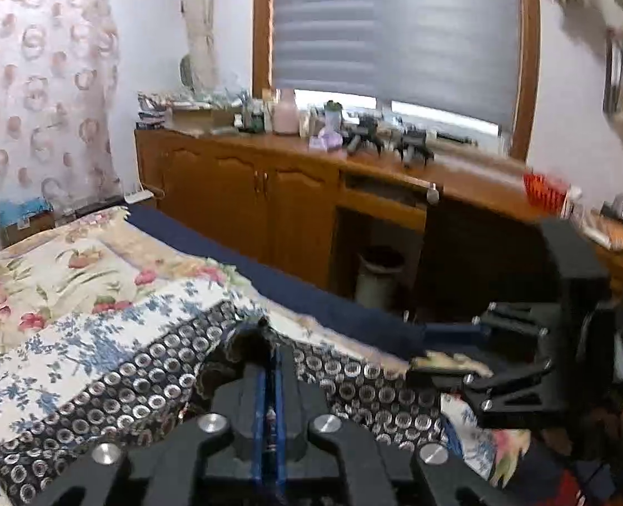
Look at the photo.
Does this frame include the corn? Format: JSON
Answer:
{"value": false}
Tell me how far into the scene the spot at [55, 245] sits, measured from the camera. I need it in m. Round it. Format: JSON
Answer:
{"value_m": 1.05}
